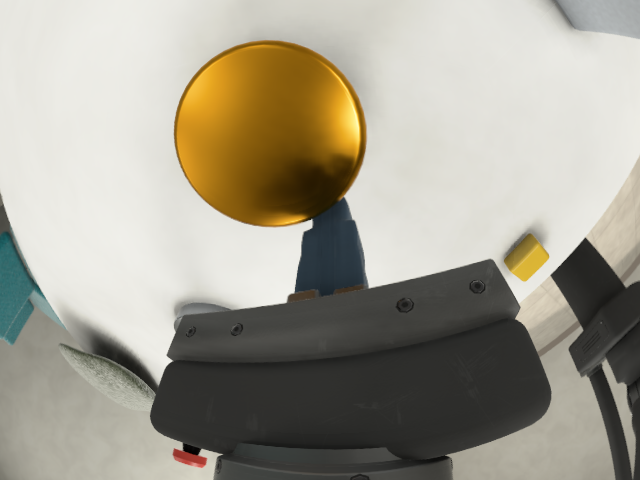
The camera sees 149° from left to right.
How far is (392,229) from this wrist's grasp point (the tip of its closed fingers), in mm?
89

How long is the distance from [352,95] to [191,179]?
0.08 metres

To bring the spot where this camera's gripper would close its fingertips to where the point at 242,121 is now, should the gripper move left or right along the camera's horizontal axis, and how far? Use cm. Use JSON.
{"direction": "left", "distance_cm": 3.8}

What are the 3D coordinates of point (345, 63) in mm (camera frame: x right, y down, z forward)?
(17, -119, 137)

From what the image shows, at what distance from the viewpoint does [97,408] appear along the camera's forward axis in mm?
1601

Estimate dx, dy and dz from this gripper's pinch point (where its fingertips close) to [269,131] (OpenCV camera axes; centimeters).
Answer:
(-2.8, -2.4, -6.6)

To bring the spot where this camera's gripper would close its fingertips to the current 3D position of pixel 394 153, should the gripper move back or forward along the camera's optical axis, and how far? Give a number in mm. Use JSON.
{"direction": "forward", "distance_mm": 23}

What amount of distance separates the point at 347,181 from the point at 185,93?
0.08m

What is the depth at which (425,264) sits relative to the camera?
0.807 ft

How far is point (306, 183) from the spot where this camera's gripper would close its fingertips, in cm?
5.5

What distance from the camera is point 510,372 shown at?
35mm

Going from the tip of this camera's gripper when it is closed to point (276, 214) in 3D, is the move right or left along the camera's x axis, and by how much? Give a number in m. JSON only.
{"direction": "left", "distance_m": 0.028}

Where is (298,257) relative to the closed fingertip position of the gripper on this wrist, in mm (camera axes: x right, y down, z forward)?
(-30, 35, 91)

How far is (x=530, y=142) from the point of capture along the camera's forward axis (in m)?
0.15

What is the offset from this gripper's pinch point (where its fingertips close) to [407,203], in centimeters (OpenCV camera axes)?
(6.7, -1.4, 4.9)

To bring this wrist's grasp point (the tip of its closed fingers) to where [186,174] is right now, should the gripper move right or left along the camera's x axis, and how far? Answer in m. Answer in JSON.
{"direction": "left", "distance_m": 0.069}

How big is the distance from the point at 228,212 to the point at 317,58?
77 millimetres

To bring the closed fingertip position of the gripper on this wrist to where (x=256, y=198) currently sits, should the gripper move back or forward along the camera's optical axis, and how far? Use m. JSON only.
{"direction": "back", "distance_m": 0.048}

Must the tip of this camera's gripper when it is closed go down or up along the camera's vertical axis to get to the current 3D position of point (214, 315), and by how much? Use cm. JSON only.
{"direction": "down", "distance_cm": 4.4}

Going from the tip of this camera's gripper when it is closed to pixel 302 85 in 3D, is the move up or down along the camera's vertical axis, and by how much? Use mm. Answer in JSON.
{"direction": "up", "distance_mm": 37}
